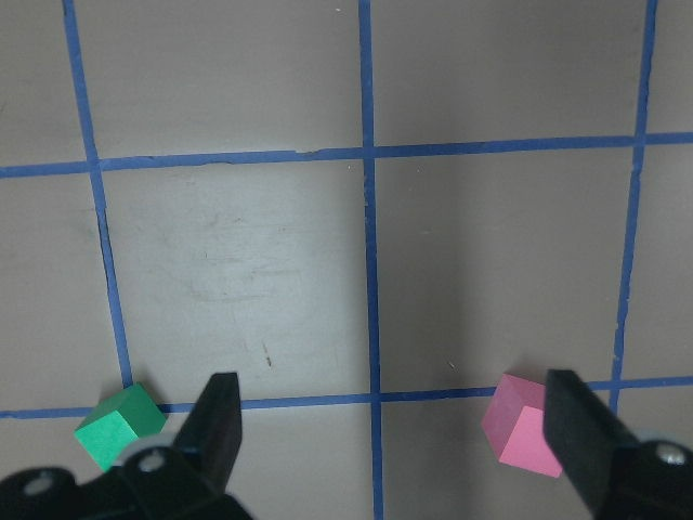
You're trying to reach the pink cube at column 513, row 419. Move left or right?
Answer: right
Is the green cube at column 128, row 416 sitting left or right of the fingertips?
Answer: left
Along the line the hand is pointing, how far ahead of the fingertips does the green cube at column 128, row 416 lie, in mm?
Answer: 264 millimetres
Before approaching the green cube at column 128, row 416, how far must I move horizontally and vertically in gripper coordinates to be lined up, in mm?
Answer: left 222 millimetres; down 162 millimetres
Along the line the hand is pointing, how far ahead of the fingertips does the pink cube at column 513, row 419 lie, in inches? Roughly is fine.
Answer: 11 inches
